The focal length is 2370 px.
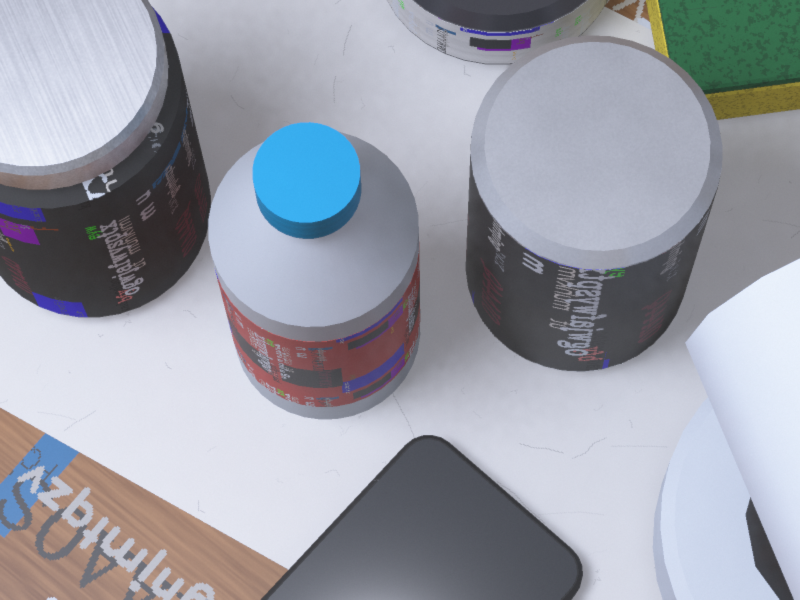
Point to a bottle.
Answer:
[319,270]

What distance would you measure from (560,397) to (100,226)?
16.8 centimetres

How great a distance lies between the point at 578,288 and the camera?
0.701 meters

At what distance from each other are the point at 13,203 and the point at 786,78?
0.262m

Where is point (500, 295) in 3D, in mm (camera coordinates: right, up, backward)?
(31, 1, -742)

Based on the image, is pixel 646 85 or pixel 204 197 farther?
pixel 204 197

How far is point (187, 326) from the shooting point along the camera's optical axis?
31.16 inches

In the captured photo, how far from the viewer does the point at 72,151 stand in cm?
67.5

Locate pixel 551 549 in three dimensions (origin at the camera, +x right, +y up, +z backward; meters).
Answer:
(0.048, -0.080, -0.757)

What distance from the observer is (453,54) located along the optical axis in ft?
2.675

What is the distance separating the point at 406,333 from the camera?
2.438ft

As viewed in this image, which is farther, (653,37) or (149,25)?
(653,37)

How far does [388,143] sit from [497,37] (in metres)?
0.053

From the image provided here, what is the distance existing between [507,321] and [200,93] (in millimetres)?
143

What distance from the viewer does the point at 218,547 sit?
0.768 m

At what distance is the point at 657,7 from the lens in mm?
802

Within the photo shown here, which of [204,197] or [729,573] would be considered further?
[204,197]

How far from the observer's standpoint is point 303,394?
0.755 m
